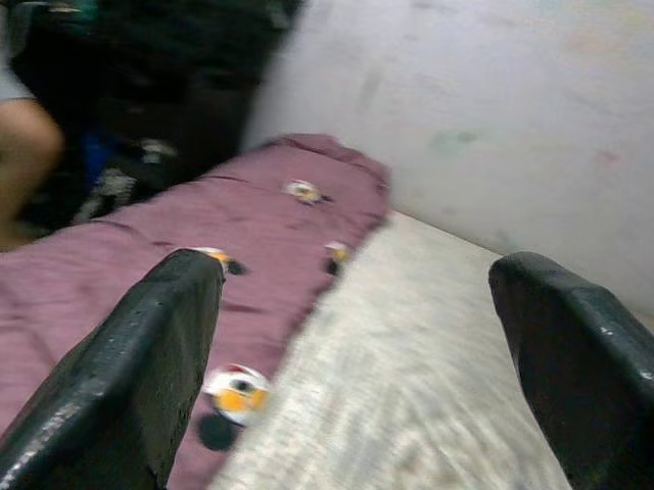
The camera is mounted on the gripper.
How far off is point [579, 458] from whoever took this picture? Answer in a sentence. The distance between the lens and point [579, 458] is 70 mm.
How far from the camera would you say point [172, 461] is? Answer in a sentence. Measured from the camera, point [172, 461] is 75 mm away.
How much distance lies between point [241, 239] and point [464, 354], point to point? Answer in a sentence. Going straight from point [241, 239] to point [464, 354] covers 503 mm.
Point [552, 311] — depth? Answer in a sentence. The range from the camera to point [552, 311] is 78 mm.
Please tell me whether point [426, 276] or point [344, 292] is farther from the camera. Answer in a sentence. Checking point [426, 276] against point [344, 292], the farther from the camera turns out to be point [426, 276].
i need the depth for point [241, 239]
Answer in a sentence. Relative to the camera, point [241, 239] sits at a depth of 882 mm.
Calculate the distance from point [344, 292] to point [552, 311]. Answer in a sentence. From point [344, 292] to point [552, 311] it is 789 mm.
